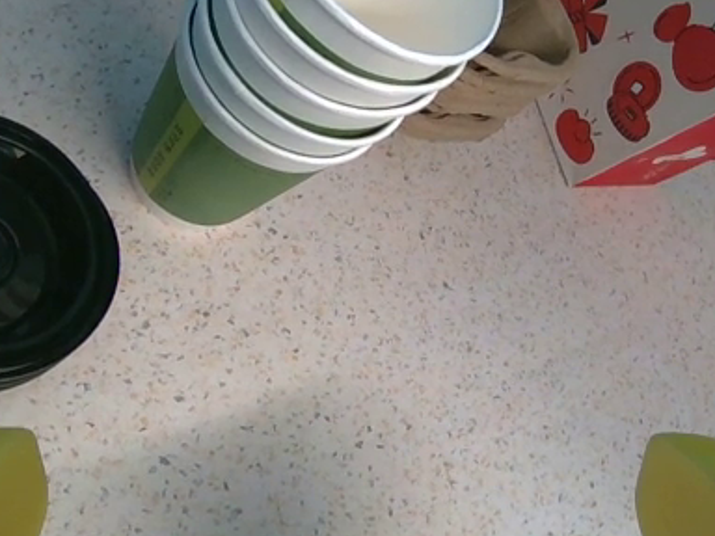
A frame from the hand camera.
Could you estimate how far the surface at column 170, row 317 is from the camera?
I'd say 32.7 cm.
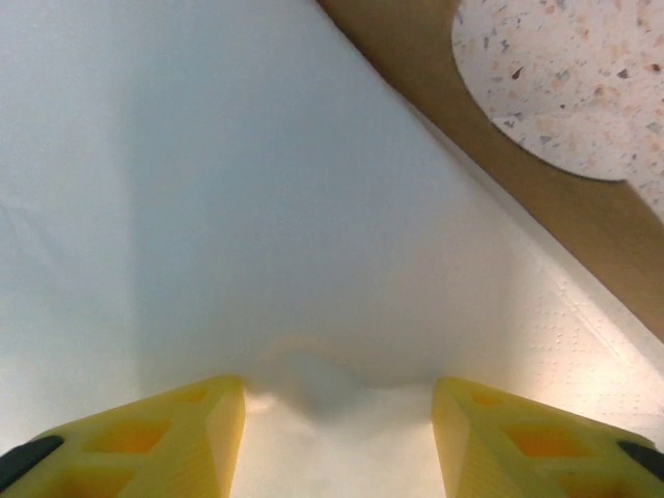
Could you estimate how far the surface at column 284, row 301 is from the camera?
I'd say 8.2 cm.
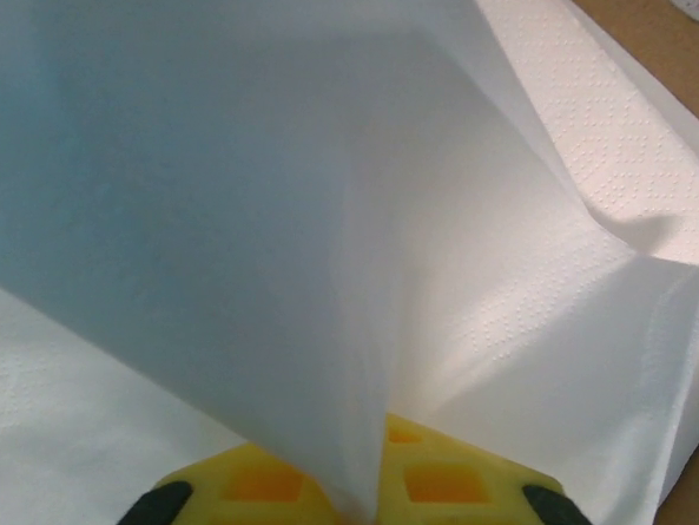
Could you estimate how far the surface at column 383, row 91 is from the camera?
I'd say 9.8 cm.
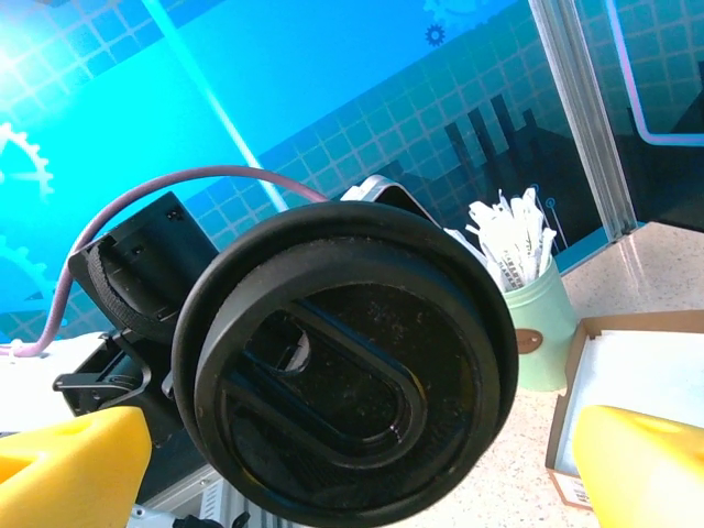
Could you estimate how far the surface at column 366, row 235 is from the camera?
I'd say 10.0 cm.
